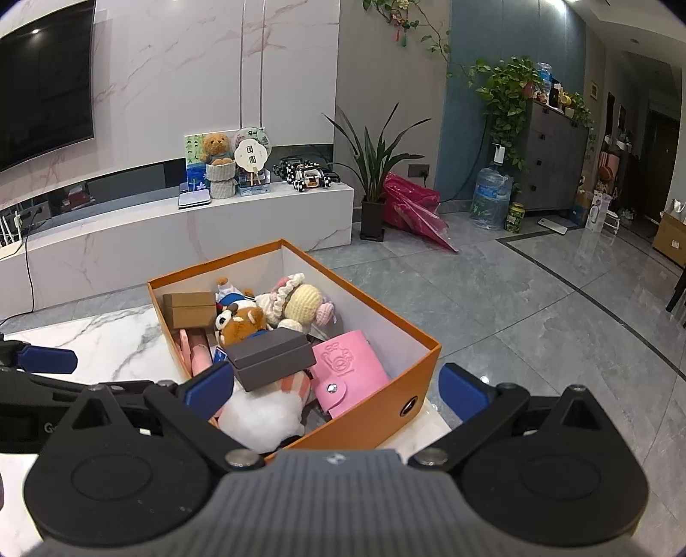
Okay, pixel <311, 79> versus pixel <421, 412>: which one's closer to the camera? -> Pixel <421, 412>.
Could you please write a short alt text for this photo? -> An open orange-edged box of soft toys and small boxes sits in front of a robot gripper in a living room.
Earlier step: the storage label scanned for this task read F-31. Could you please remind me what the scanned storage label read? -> The scanned storage label read F-31.
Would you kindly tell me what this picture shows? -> It shows a black gripper with blue pads facing an open box filled with plush toys, small boxes and a pink case, inside a tiled living space.
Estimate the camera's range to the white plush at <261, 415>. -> About 0.324 m.
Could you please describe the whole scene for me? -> In the foreground, a dark gripper faces an open box with orange edges, holding soft toys and several small boxes on a white marbled surface. Behind it are a pale marbled wall with a dark screen, a low white ledge with ornaments, and a tall potted plant. To the right, a grey tiled floor leads past a dark cabinet with trailing greenery towards a hallway.
